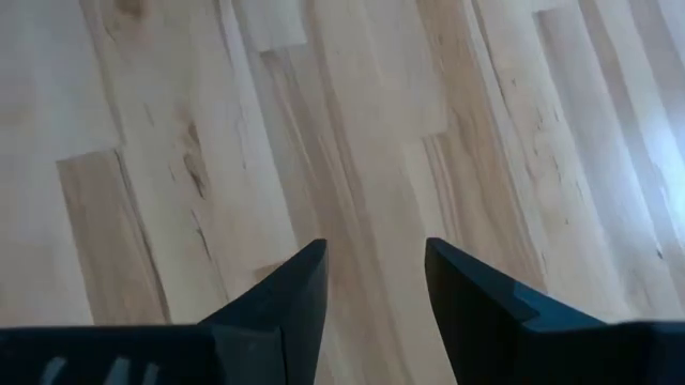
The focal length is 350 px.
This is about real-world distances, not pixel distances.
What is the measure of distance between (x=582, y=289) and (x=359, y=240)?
171 millimetres

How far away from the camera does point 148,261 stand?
221 millimetres

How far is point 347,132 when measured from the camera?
0.802 feet

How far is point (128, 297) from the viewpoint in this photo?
21.7 centimetres

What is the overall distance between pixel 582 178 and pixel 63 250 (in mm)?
364

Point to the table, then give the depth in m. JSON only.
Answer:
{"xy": [161, 127], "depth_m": 0.230}

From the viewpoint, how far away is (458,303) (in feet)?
0.27

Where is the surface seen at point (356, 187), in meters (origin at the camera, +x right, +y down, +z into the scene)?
(0.009, -0.004, 0.241)

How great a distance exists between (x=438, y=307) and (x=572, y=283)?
8.48 inches

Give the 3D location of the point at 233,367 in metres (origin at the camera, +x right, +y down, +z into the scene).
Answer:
(-0.012, 0.020, 0.039)

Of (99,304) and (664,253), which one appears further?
(664,253)

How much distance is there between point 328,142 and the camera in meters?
0.24

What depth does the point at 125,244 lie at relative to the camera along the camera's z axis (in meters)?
0.22

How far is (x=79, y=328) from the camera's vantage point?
0.118 feet

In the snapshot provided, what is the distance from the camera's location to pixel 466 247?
0.25 metres

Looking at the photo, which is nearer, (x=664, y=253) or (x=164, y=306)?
(x=164, y=306)

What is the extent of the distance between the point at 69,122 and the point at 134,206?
7.0 cm
